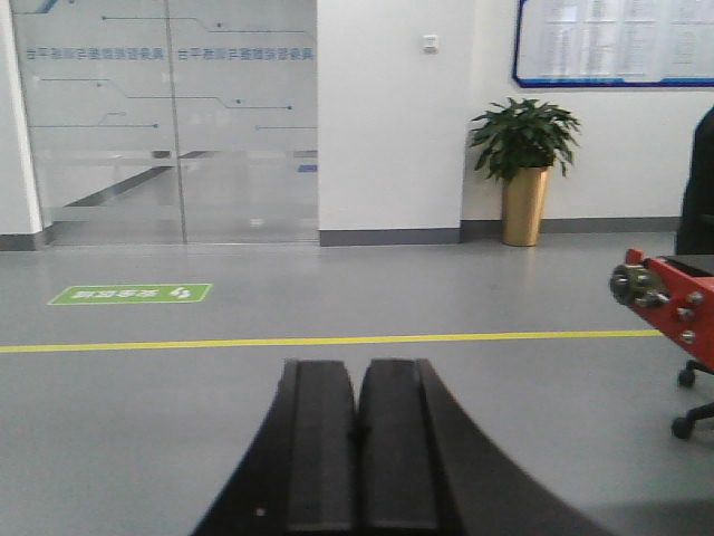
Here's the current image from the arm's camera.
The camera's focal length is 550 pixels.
how far away is pixel [220, 40] from the camera in this shot
Roughly is fine.
3.4 meters
Estimate the camera's range to pixel [546, 252]. Roughly is fine.
3.5 meters
What distance is pixel [399, 57] from the camera at? Roughly is fine.
3.4 meters
Looking at this photo, what's the depth of pixel [480, 304]? Roughly is fine.
2.7 meters
Which is nearer to the camera, would you say: pixel [451, 72] or pixel [629, 383]?
pixel [629, 383]
Please tell me the depth of pixel [211, 95] as seen from the camera. Roughly is fine.
3.4 meters
